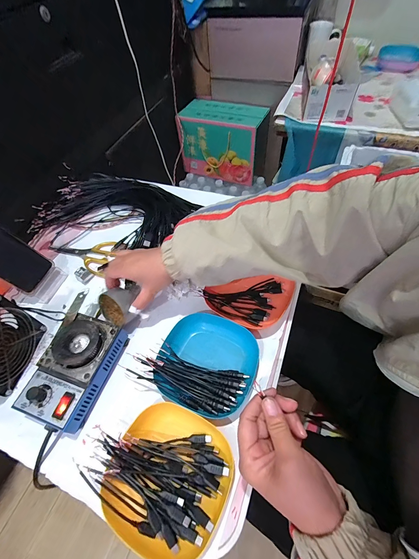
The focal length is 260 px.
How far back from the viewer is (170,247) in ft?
1.184

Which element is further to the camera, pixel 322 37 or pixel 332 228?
pixel 322 37

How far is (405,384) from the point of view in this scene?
237 mm

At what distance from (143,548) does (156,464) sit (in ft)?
0.238

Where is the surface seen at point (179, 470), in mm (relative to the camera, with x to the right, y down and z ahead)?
(-37, 235, 319)

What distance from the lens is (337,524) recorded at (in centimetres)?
21.3

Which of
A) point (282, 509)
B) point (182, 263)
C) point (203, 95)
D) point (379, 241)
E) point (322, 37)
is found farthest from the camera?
point (203, 95)

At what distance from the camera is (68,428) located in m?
0.337

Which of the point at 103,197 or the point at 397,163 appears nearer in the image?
the point at 397,163

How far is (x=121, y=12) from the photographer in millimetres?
620

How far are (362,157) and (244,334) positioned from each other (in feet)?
2.186

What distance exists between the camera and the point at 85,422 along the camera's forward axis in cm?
36.8

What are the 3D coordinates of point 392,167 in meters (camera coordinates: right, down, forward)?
(0.203, -0.125, 0.289)

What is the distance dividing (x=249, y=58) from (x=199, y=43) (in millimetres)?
220

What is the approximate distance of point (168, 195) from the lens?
23.42 inches

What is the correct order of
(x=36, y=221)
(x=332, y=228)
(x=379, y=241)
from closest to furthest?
(x=379, y=241) → (x=332, y=228) → (x=36, y=221)

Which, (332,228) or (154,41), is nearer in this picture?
(332,228)

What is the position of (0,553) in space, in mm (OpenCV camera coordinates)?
(-560, 734, 694)

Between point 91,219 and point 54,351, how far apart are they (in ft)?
1.140

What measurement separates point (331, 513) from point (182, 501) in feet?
0.544

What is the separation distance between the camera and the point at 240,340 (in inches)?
15.65

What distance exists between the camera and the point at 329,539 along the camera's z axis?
0.210 m

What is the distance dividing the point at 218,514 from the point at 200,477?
0.039 meters
